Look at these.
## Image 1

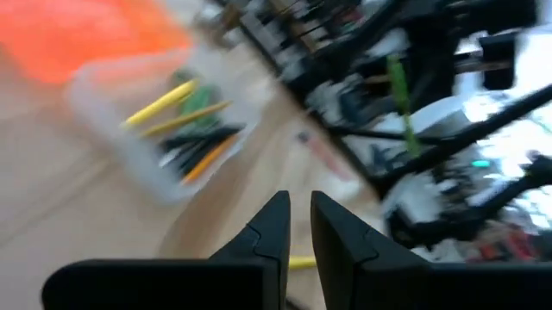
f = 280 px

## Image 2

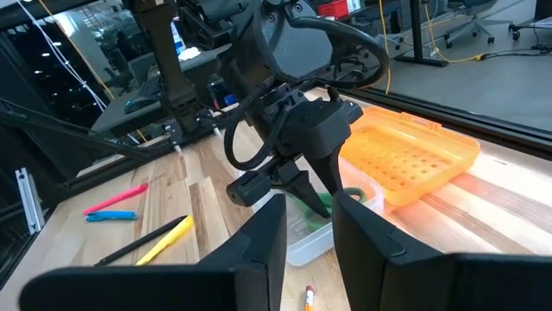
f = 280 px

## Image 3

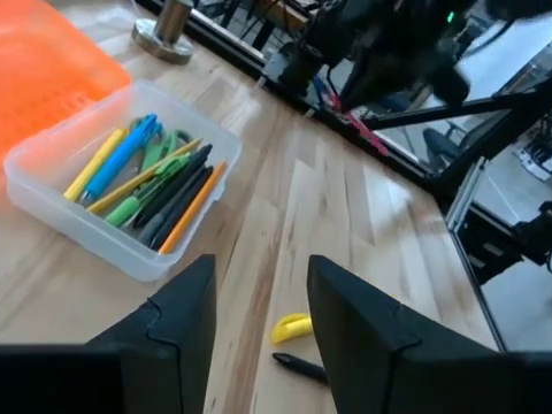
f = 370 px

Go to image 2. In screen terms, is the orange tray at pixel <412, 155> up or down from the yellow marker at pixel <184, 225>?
Up.

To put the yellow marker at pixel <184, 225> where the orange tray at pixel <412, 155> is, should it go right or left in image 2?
Right.

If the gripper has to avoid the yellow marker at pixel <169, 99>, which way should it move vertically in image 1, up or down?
Down.

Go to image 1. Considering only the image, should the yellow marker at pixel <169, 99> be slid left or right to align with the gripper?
Right.

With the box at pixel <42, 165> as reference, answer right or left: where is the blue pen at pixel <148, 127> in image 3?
Right.

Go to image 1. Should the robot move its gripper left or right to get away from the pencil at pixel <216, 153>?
Right.

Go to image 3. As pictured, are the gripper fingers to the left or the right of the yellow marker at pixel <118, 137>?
Right.

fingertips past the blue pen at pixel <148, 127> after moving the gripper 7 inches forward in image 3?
No.

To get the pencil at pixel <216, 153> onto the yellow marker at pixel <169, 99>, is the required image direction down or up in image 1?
Up.

